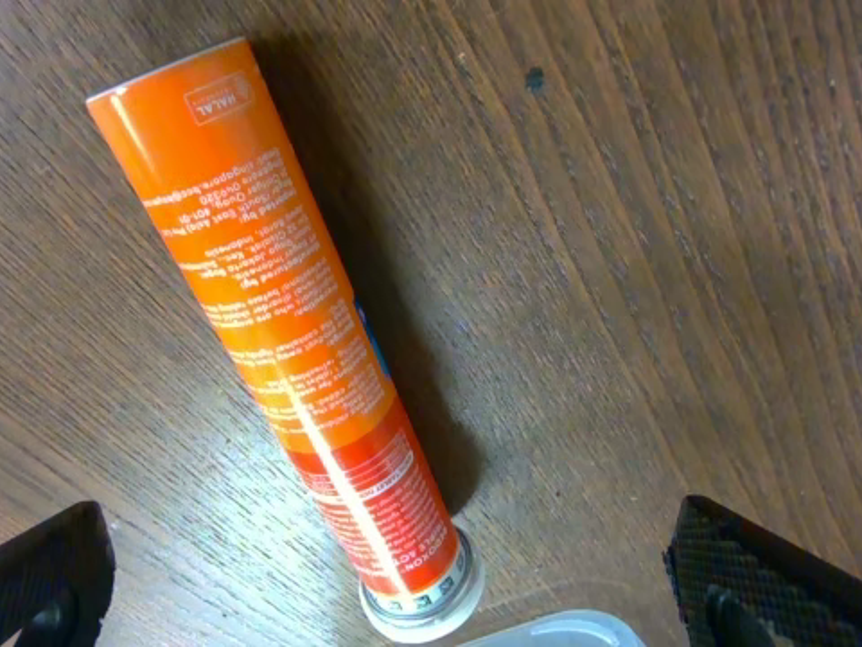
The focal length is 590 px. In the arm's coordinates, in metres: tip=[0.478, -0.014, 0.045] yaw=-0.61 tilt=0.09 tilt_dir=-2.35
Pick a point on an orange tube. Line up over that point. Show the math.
Orange tube: at (189, 124)
Spot straight below the gripper: (394, 411)
Error right in the picture ≈ -0.032 m
Error up in the picture ≈ 0.058 m
Picture right, in the arm's axes = (cos(yaw), sin(yaw)) = (cos(-0.61), sin(-0.61)) = (0.820, -0.573)
Picture up, in the arm's axes = (-sin(yaw), cos(yaw)) = (0.573, 0.820)
Move = error right × picture right + error up × picture up = -0.032 × (0.820, -0.573) + 0.058 × (0.573, 0.820) = (0.007, 0.066) m
New position = tip + move = (0.478, -0.014) + (0.007, 0.066) = (0.485, 0.052) m
Distance to move = √(0.007² + 0.066²) = 0.066 m
Lined up before the move (within 0.02 m)? 0.066 ≥ 0.02, so no
